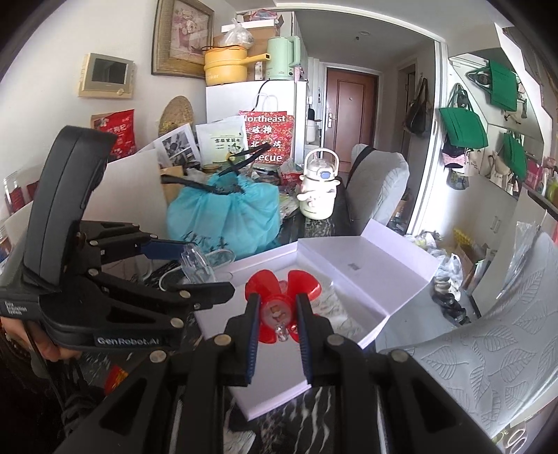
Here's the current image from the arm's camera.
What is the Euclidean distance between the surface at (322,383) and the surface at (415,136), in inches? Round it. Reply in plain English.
The direct distance between the surface at (322,383) and the surface at (415,136) works out to 97 inches.
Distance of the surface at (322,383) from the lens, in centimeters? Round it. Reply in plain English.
From the lens, the surface at (322,383) is about 6 centimeters away.
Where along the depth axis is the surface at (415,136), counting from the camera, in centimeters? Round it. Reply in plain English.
Relative to the camera, the surface at (415,136) sits at a depth of 170 centimeters.
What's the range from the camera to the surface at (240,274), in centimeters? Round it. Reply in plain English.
The depth of the surface at (240,274) is 38 centimeters.
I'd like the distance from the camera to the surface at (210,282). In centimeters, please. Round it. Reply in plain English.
The range from the camera to the surface at (210,282) is 16 centimeters.
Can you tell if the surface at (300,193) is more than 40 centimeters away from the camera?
yes
